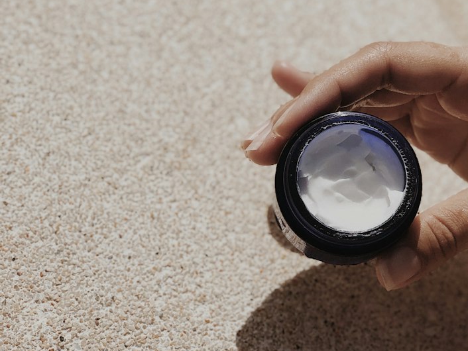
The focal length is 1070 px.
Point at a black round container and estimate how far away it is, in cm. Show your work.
Location: (331, 236)
Opposite edges: (301, 251), (392, 126)
Apparent span = sqrt((392 - 301)^2 + (251 - 126)^2) = 155 px
Physical span: about 5.9 cm
Depth = focal length * physical span / apparent span = 1070 * 5.9 / 155 = 40.7 cm
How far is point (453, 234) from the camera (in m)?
0.420
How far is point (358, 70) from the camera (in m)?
0.444
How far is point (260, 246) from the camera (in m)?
0.510
